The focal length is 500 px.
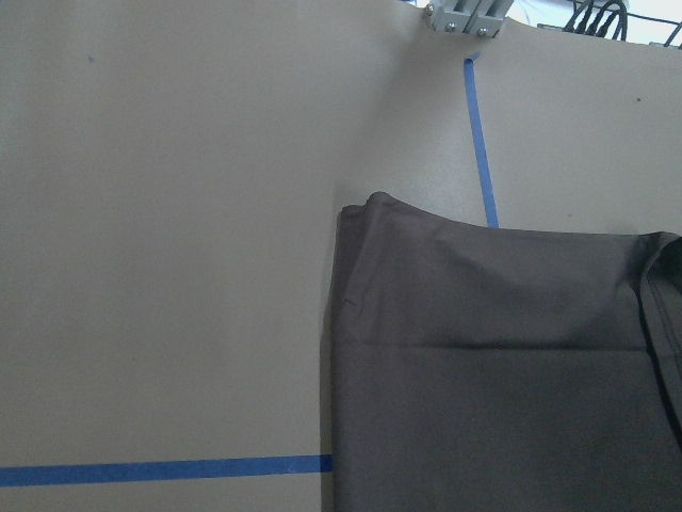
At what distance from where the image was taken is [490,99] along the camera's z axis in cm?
45.4

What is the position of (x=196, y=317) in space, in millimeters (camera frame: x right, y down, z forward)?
(-95, 38, 326)

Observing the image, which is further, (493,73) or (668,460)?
(493,73)

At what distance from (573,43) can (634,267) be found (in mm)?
247

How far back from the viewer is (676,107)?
19.78 inches

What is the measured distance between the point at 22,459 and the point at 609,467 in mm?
372

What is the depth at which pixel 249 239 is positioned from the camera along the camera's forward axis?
355 mm

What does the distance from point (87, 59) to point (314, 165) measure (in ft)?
0.64

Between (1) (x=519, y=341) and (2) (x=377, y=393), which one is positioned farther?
(1) (x=519, y=341)

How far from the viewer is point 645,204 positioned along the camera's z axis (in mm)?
443

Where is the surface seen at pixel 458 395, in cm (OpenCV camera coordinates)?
(8.1, 9.4, 34.1)

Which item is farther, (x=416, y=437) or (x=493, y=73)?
(x=493, y=73)

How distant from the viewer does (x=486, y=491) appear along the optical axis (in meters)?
0.32

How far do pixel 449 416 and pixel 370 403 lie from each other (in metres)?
0.06

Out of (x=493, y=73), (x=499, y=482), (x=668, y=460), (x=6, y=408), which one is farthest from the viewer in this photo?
(x=493, y=73)

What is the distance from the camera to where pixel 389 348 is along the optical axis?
0.34 m

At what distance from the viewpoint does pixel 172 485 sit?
0.29m

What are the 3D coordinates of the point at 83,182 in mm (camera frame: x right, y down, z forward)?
(-180, -53, 345)

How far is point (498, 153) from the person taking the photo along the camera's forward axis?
0.43 m

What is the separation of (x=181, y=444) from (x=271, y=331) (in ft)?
0.28

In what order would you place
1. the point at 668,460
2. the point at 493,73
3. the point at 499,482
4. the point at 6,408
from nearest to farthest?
the point at 6,408, the point at 499,482, the point at 668,460, the point at 493,73

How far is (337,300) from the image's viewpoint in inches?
13.73

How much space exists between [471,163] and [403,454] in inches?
9.50
